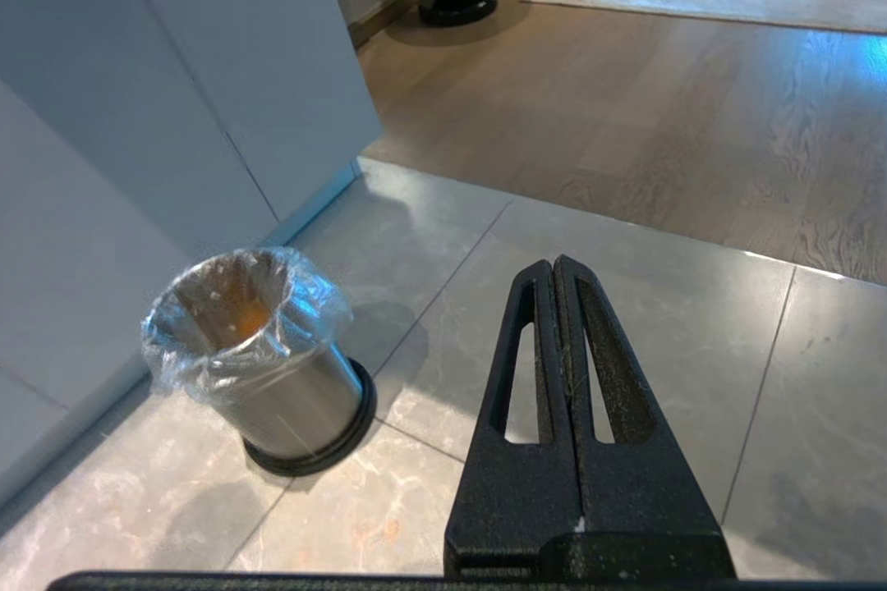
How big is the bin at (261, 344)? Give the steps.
Actual span ≈ 35.2 cm
Edge pixels: (178, 277), (367, 429)
Apparent span = √((367 − 178)² + (429 − 277)²) = 243 px
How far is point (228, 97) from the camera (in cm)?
89.1
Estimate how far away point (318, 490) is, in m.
0.800
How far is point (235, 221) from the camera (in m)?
0.973
